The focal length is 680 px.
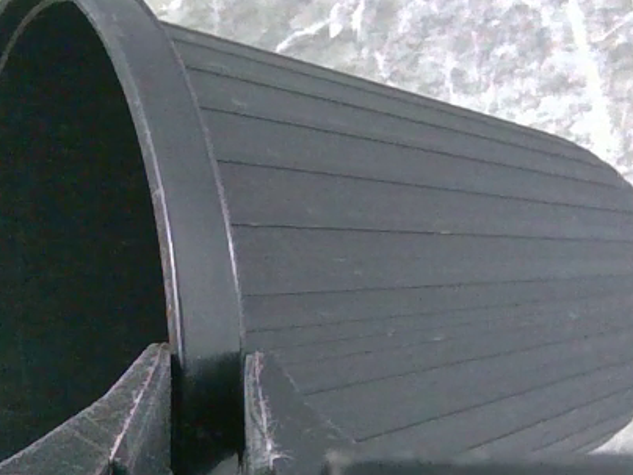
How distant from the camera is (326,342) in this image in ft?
0.58

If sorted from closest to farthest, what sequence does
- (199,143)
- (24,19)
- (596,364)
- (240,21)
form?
(199,143)
(24,19)
(596,364)
(240,21)

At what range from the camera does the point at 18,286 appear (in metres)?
0.30

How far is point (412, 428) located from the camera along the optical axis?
7.69 inches

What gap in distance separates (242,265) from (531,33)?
38.2 centimetres

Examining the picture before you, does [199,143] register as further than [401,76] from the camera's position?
No

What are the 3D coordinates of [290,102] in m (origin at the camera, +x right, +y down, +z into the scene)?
(-0.008, -0.038, 0.196)

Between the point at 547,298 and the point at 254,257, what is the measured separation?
0.483ft

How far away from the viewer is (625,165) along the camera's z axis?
0.48m

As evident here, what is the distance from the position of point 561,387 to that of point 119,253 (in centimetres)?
19.4

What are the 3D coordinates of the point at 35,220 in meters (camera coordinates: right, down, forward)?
(-0.127, -0.008, 0.295)

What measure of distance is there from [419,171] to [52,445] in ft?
0.56

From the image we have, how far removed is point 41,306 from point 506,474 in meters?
0.30

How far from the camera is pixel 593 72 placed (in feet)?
1.57

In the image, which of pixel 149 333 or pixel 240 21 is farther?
pixel 240 21

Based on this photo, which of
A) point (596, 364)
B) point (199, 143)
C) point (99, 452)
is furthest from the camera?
point (596, 364)

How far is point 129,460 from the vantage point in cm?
8.3

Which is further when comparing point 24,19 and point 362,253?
point 24,19

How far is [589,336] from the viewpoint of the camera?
0.951 feet

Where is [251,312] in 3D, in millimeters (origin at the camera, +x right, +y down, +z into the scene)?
(-16, 18, 159)

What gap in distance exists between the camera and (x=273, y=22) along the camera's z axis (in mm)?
469

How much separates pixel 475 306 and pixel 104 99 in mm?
159

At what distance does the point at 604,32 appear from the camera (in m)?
0.48
